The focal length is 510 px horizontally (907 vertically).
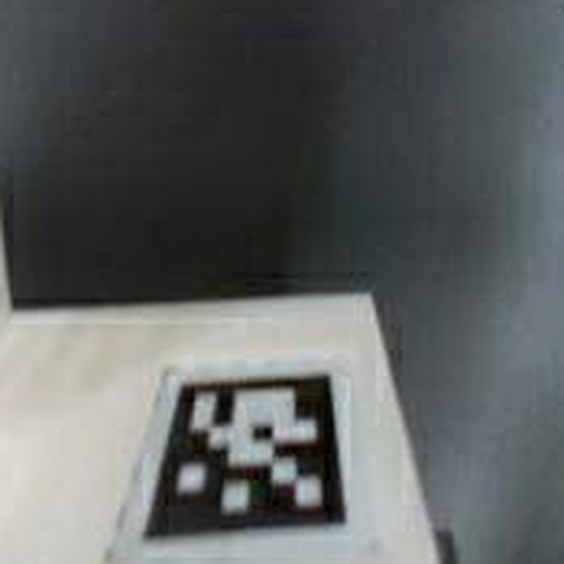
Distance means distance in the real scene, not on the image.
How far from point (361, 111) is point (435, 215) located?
0.02m

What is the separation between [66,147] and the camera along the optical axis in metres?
0.10

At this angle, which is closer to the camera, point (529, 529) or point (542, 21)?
point (542, 21)

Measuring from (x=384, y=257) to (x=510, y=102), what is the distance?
31 mm

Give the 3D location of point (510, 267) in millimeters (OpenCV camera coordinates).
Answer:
(50, -2, 110)

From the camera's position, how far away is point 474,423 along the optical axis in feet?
0.38

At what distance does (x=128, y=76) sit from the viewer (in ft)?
0.34

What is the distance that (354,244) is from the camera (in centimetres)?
10.9

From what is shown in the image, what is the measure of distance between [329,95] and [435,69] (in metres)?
0.02

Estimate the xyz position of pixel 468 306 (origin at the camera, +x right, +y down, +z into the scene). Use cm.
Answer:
(4.1, 0.3, 11.1)

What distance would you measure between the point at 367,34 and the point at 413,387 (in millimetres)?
45

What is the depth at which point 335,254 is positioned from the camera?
109 mm

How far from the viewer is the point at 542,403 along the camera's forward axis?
11.5 cm

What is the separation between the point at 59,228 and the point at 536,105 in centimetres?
9.9

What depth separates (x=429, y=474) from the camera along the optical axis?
0.388ft

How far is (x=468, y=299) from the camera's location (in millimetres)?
111

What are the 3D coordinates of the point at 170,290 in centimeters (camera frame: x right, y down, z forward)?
(-2.4, 0.1, 11.1)

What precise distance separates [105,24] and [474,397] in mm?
90

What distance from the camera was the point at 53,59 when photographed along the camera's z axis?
10.3 centimetres
